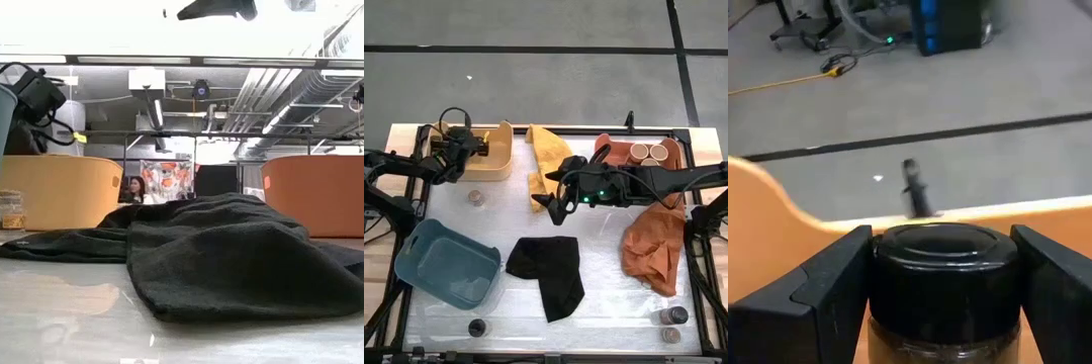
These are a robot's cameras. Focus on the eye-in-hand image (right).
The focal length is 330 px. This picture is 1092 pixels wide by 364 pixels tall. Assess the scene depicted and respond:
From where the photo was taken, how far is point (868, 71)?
2488 millimetres

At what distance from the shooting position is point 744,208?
12.3 centimetres

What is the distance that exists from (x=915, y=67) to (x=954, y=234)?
96.80 inches

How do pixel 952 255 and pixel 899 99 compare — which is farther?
pixel 899 99

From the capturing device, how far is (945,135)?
1.75 meters

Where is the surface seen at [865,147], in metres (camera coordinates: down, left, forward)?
(-0.185, 0.239, 1.798)

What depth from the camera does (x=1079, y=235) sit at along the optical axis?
0.13 metres

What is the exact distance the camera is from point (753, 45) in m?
3.38

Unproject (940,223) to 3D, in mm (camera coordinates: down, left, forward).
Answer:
(14, -10, 109)

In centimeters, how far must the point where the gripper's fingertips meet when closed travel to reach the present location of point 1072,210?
5.6

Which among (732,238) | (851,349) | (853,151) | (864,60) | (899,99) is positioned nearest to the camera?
(851,349)

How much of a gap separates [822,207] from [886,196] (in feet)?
0.99

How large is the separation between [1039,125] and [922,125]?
2.053ft

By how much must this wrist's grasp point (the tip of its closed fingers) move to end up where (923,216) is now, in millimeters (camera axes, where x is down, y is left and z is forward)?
(1, 3, 89)

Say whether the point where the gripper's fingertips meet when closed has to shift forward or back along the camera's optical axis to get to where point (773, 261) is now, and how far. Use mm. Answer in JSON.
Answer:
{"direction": "forward", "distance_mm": 24}

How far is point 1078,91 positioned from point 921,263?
6.728 ft

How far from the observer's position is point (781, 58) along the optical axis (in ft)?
9.81

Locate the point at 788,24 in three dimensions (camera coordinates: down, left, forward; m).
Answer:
(-1.575, 1.209, 3.291)

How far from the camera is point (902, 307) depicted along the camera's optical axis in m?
0.09

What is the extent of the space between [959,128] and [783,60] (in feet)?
6.44

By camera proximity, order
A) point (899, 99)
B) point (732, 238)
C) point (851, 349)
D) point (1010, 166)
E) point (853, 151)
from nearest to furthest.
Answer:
point (851, 349) → point (732, 238) → point (1010, 166) → point (853, 151) → point (899, 99)

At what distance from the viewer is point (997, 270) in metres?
0.09

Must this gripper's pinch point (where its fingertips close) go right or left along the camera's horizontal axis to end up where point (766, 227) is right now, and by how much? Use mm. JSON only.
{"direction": "left", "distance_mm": 67}

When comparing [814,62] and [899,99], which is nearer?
[899,99]

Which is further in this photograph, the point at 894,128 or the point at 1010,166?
the point at 894,128

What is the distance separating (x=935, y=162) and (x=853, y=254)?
5.044 ft

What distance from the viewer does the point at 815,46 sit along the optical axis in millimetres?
2926
